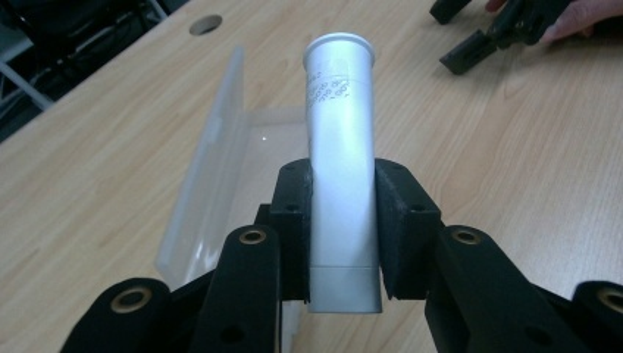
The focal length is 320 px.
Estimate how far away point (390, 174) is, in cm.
9.6
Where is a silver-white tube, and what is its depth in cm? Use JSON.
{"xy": [340, 147], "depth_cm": 10.0}
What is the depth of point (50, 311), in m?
0.243
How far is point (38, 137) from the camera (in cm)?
37.2
